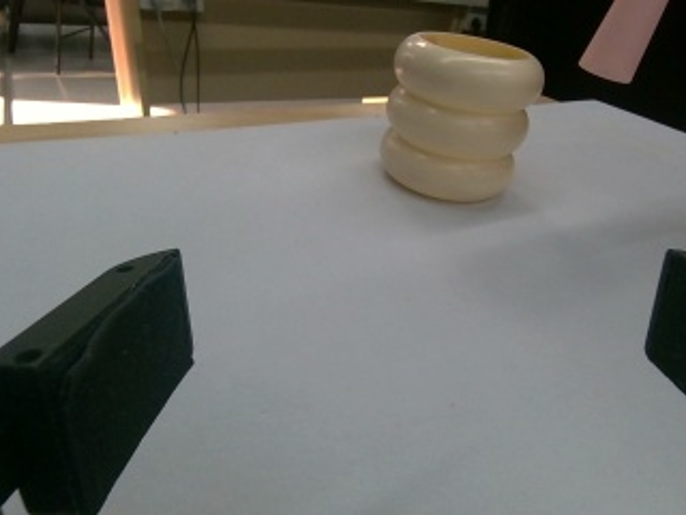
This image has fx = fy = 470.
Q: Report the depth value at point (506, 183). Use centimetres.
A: 33.9
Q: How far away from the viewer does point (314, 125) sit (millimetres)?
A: 427
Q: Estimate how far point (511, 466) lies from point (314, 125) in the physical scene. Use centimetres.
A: 34.0
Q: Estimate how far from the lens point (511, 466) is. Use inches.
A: 6.4
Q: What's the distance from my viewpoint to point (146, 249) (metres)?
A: 0.247
